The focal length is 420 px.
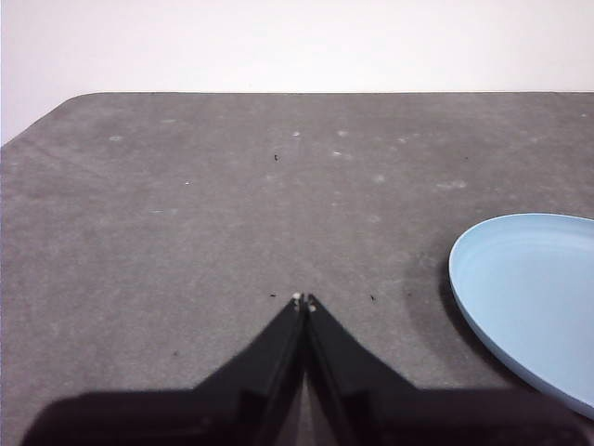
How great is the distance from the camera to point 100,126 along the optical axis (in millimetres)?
578

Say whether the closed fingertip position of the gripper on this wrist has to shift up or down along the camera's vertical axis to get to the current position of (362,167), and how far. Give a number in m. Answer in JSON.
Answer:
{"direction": "up", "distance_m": 0.092}

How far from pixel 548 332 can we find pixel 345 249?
0.507ft

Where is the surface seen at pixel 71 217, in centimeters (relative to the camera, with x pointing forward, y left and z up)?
(38.3, 21.1, 0.5)

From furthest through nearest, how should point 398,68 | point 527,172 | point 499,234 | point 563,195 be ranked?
1. point 398,68
2. point 527,172
3. point 563,195
4. point 499,234

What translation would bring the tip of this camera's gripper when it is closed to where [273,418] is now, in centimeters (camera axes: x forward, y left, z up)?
(-5.3, 0.6, -1.0)

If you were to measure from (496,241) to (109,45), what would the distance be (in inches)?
25.33

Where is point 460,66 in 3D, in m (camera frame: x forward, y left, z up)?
(0.725, -0.268, 0.269)

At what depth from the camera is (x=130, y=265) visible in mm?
329

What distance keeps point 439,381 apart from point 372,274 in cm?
9.9

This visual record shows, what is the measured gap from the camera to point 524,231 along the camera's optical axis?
1.151 feet

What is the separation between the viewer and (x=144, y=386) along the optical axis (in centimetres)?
24.0

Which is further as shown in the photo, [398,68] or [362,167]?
[398,68]

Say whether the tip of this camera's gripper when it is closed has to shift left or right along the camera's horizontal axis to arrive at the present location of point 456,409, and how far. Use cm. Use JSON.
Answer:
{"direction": "right", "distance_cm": 2.0}

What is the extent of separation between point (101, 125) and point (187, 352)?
43.7 cm

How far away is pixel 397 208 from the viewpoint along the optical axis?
1.350ft

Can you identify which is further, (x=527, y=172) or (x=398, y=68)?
(x=398, y=68)

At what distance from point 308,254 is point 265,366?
0.259 m

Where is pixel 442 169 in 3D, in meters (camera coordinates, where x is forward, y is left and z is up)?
(0.488, -0.160, 0.062)

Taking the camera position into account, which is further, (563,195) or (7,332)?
(563,195)

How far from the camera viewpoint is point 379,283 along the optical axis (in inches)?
12.52

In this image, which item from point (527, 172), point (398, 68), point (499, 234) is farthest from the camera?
point (398, 68)

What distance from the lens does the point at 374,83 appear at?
0.731m

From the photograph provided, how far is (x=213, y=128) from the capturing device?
1.901 feet

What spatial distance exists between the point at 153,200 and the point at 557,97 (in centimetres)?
69.7

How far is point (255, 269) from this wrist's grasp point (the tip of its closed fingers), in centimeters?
19.9

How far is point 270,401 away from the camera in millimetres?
77
